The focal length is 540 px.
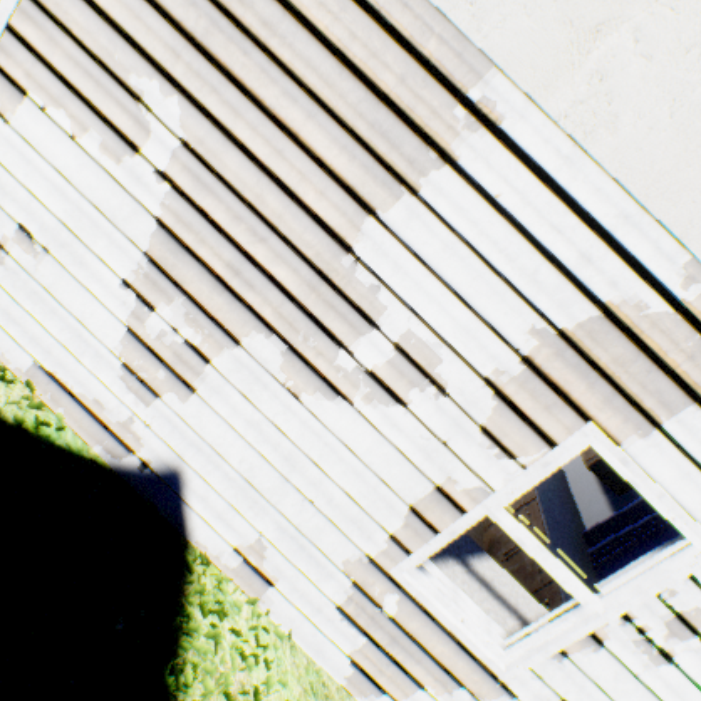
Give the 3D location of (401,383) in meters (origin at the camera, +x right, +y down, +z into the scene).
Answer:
(0.29, 0.18, 3.19)

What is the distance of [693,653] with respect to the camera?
340 centimetres

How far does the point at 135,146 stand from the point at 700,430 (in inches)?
138

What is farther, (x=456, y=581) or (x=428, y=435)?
(x=456, y=581)

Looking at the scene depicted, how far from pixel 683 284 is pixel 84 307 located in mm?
3468

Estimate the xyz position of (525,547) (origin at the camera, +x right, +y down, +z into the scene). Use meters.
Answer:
(1.06, 1.18, 3.43)

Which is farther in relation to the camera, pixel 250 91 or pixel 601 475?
pixel 601 475

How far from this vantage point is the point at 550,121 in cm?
259

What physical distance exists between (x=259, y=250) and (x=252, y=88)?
0.89 meters

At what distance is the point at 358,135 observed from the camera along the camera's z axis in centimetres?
277

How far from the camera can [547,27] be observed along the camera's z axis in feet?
8.09

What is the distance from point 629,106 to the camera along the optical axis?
2518 mm

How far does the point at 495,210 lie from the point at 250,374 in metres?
1.73

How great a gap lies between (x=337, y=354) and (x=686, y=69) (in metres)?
2.21

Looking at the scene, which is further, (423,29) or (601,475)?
(601,475)

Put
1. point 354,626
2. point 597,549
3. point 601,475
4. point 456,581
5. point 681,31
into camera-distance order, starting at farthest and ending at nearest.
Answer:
point 601,475, point 597,549, point 456,581, point 354,626, point 681,31

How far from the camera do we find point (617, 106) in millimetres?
2525

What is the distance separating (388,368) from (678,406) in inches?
60.3

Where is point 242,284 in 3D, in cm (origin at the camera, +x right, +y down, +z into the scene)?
(-65, -41, 317)

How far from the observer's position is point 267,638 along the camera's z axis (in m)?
3.84

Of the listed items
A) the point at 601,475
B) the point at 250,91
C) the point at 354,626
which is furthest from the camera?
the point at 601,475

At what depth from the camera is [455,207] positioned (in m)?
2.81

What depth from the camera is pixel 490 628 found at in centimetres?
396
